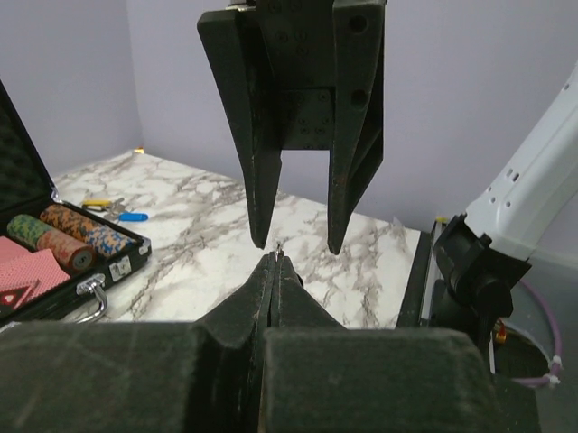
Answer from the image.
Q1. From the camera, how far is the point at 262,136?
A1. It's 0.199 m away.

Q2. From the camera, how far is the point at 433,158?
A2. It's 0.647 m away.

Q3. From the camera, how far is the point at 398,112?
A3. It's 0.636 m away.

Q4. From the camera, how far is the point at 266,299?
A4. It's 0.097 m away.

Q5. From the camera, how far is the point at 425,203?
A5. It's 0.691 m away.

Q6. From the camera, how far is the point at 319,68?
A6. It's 0.189 m away.

